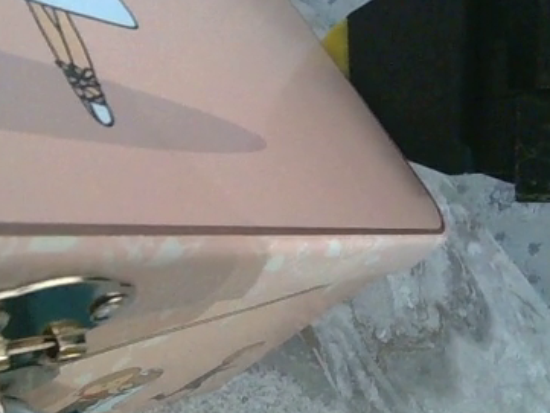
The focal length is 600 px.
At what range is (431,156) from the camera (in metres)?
0.164

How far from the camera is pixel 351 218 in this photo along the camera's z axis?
0.118 m

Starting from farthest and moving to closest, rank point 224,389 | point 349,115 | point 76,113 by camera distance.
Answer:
point 224,389 > point 349,115 > point 76,113

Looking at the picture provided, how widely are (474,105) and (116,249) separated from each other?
11.4cm

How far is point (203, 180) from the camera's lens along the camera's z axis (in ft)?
0.285

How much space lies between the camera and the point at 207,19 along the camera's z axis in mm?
126

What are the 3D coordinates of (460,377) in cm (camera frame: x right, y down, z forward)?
(10.0, 9.3, 32.8)

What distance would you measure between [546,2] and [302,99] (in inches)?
2.09

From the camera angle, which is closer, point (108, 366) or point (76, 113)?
point (76, 113)

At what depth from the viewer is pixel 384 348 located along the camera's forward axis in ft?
0.930

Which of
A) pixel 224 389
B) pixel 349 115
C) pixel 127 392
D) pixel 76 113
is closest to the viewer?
pixel 76 113

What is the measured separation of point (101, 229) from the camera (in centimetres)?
6.5

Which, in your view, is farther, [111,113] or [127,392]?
[127,392]

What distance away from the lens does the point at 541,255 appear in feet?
1.957

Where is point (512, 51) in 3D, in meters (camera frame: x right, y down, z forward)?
(0.054, -0.035, 0.145)

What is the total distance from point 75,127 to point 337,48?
117 mm

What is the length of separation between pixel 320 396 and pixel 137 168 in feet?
0.552

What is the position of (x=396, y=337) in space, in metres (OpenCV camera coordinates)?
(0.060, 0.065, 0.300)

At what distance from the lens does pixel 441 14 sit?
6.02 inches

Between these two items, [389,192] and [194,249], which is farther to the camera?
[389,192]

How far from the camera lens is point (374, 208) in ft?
0.424

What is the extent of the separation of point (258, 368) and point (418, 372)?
11.7 cm
